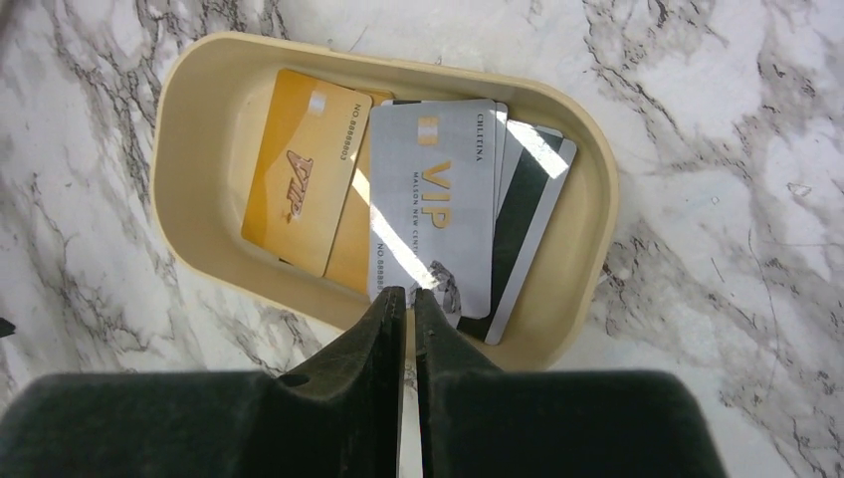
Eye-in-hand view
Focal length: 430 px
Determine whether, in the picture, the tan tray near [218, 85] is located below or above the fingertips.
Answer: above
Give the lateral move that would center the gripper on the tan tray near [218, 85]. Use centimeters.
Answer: left: 8.9
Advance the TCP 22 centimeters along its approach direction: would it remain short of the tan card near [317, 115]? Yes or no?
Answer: no
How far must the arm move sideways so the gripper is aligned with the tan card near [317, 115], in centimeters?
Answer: left: 4.3
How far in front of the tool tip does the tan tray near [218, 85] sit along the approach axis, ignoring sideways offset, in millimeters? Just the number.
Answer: 100
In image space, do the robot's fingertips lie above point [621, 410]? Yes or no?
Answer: yes
